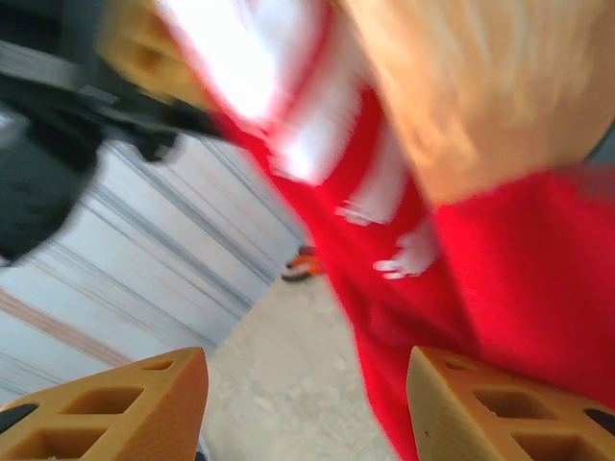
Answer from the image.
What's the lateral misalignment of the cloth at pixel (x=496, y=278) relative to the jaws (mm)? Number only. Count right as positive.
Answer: 32
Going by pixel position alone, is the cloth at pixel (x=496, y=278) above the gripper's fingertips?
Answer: yes
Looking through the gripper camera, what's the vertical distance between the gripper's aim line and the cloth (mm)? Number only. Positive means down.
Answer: -36
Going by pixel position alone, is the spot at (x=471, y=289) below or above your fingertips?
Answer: above
